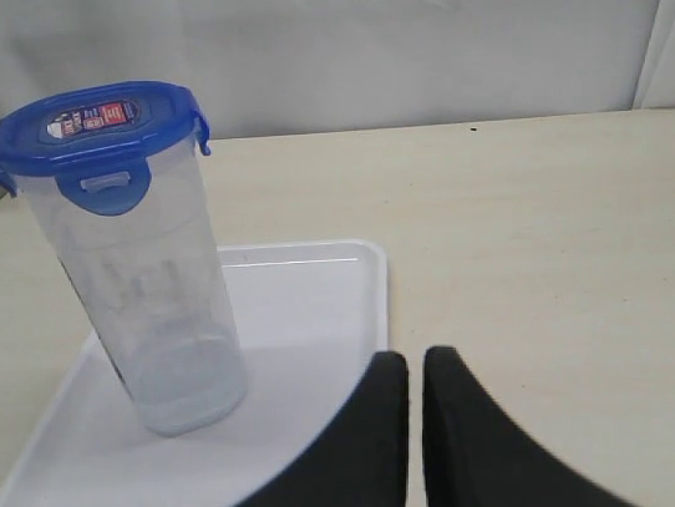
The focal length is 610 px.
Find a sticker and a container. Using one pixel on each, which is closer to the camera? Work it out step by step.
Sticker: at (95, 118), depth ~ 26.4 cm
Container: at (100, 160), depth ~ 23.4 cm
Depths: 23.4 < 26.4
Answer: container
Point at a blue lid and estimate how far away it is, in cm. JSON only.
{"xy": [75, 137], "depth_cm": 24.8}
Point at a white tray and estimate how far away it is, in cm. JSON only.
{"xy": [97, 490], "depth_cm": 31.8}
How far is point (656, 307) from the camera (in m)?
0.406
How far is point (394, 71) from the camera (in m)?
0.655
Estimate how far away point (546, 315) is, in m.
0.405
